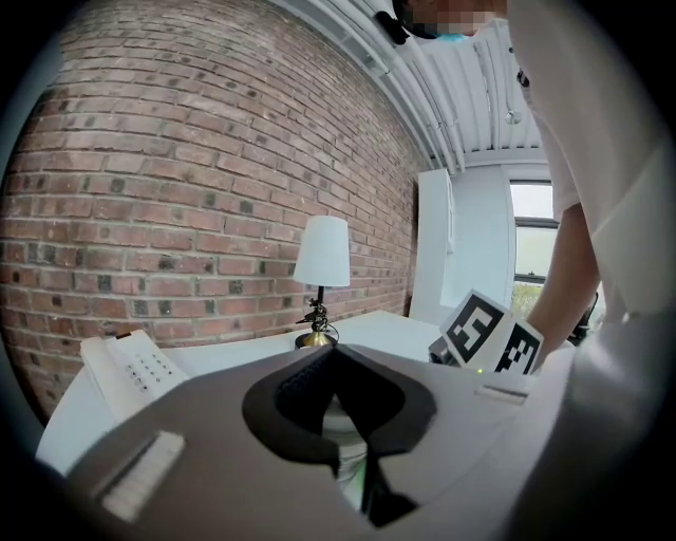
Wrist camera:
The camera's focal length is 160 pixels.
- point-to-point distance the surface at column 311, row 267–the surface at column 313, row 247: 5.0 cm
- nearer of the surface at column 216, row 175 and the surface at column 336, row 171: the surface at column 216, row 175
- the surface at column 311, row 267 z distance from camera: 38.2 cm
- spatial distance the surface at column 216, row 175 to the surface at column 336, row 171: 49.6 cm
- closer one (the surface at column 313, row 247, the surface at column 343, row 198): the surface at column 313, row 247
- the surface at column 230, row 295 depth value: 41.1 cm
- lens-to-surface at column 389, row 333 distance: 63.6 cm
